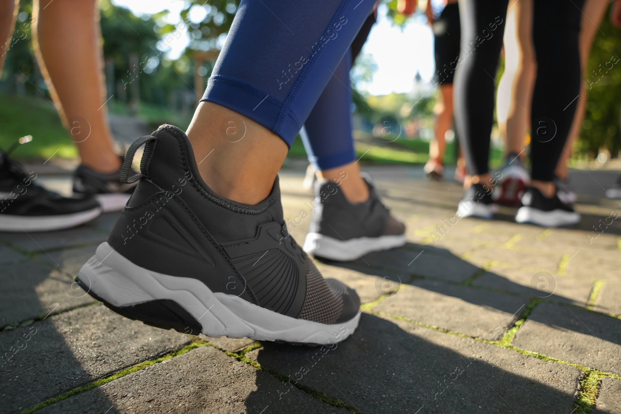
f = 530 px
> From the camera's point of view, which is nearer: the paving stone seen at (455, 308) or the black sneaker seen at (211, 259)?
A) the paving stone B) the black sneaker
B
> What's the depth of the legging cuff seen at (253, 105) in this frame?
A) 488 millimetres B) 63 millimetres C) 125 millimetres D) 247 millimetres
A
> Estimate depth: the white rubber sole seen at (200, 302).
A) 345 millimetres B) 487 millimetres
B
